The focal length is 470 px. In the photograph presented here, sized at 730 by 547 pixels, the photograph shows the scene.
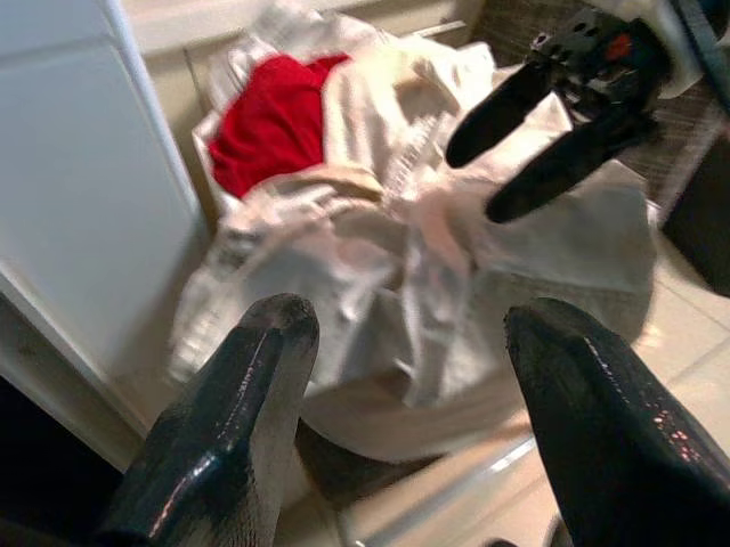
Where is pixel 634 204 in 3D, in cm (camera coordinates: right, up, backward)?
(16.6, 4.3, -28.8)

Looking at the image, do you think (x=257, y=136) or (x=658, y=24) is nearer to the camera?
(x=658, y=24)

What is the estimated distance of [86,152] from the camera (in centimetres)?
29.1

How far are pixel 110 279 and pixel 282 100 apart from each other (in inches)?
8.15

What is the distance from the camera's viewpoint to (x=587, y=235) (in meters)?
0.294

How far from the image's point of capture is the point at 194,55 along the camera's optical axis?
1.682 ft

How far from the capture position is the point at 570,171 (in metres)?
0.224

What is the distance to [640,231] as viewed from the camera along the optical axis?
29.0cm

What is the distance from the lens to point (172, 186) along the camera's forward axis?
1.156ft

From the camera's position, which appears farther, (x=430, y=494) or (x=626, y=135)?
(x=430, y=494)

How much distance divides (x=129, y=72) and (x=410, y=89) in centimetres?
25.4

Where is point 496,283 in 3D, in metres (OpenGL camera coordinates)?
(0.081, -0.006, -0.294)

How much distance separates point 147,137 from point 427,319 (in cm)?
22.4

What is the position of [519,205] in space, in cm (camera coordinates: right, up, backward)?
(7.9, 3.6, -24.2)

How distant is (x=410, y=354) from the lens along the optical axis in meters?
0.283

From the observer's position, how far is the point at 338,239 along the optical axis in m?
0.312

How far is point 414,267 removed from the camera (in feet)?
0.943

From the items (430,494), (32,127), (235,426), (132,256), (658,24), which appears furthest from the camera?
(430,494)

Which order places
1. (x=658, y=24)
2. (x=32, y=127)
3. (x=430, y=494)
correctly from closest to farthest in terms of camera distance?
(x=658, y=24), (x=32, y=127), (x=430, y=494)

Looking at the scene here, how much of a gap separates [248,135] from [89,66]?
0.149m

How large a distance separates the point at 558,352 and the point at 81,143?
0.310m

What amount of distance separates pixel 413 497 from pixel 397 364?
2.083 ft

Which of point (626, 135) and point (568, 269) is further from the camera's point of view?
point (568, 269)
